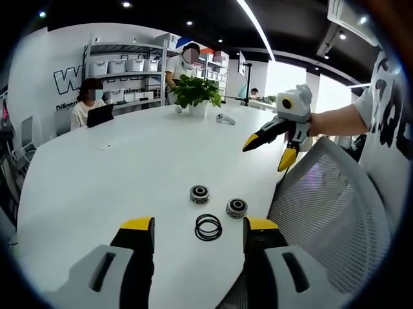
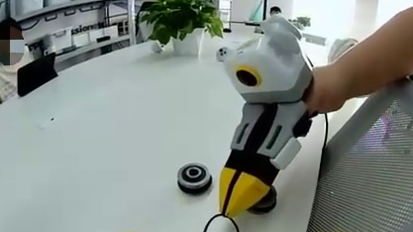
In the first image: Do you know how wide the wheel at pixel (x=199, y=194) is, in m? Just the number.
0.040
